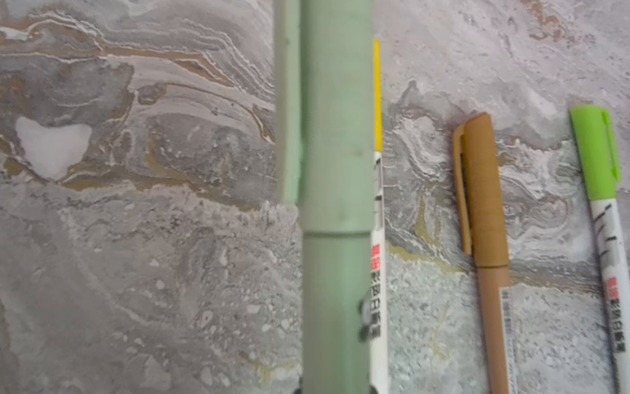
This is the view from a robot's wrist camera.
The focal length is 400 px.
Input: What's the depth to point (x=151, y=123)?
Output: I'd say 5.6 in.
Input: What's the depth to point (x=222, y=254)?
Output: I'd say 5.6 in.
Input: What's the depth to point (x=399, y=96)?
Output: I'd say 6.5 in.
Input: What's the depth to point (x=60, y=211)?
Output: I'd say 5.2 in.
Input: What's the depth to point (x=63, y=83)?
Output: I'd say 5.4 in.
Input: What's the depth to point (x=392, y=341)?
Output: I'd say 6.0 in.
